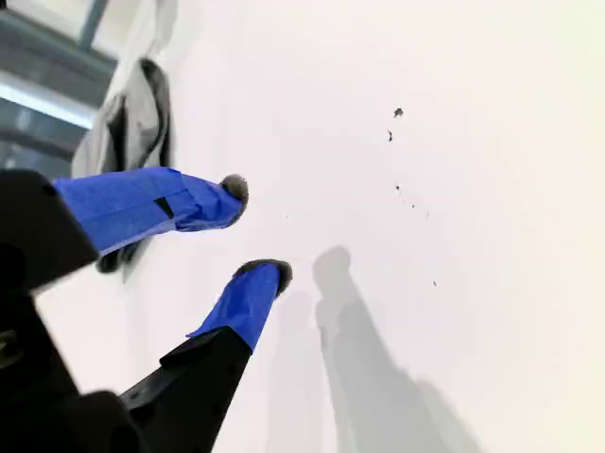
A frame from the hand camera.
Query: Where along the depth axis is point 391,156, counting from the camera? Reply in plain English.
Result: Point 391,156 has a depth from the camera of 155 mm.
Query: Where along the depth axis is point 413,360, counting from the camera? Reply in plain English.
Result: Point 413,360 has a depth from the camera of 128 mm.
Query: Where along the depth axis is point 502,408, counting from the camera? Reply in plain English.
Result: Point 502,408 has a depth from the camera of 106 mm.
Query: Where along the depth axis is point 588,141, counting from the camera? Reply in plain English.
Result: Point 588,141 has a depth from the camera of 107 mm.
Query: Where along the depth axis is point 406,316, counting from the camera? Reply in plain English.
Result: Point 406,316 has a depth from the camera of 133 mm.
